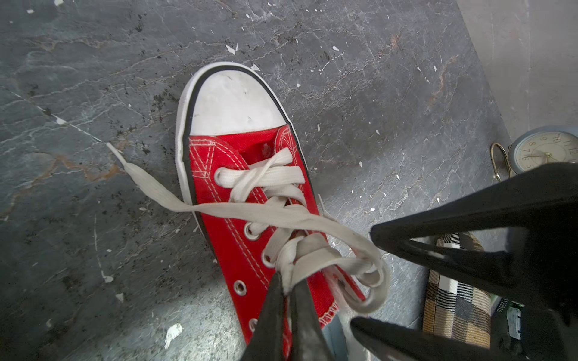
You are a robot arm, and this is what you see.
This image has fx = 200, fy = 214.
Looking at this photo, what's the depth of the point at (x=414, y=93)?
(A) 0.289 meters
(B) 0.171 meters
(A) 0.289 meters

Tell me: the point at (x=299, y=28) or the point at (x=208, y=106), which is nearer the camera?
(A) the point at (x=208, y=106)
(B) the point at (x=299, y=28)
(A) the point at (x=208, y=106)

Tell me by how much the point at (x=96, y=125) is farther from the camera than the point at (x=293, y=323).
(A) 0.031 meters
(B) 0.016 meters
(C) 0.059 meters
(C) 0.059 meters

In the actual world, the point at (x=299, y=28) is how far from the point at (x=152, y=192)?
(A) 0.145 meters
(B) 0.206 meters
(B) 0.206 meters

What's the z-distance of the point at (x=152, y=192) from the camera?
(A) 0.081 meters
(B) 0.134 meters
(B) 0.134 meters

